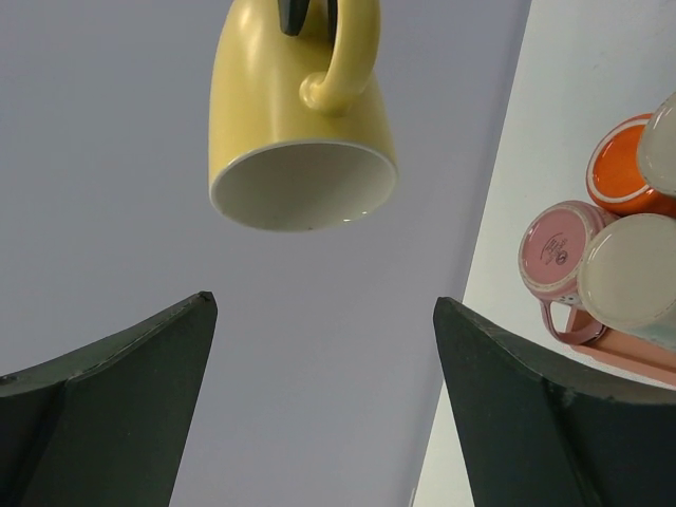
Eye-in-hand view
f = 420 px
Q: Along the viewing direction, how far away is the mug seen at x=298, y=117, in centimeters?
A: 14.2 centimeters from the camera.
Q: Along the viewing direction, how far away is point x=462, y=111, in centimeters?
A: 68.1 centimeters from the camera.
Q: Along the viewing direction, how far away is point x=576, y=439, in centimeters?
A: 6.1 centimeters from the camera.
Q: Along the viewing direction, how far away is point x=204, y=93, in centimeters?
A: 55.2 centimeters from the camera.
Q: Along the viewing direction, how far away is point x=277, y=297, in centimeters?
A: 59.8 centimeters from the camera.
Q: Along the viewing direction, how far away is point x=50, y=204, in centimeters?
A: 50.0 centimeters from the camera.
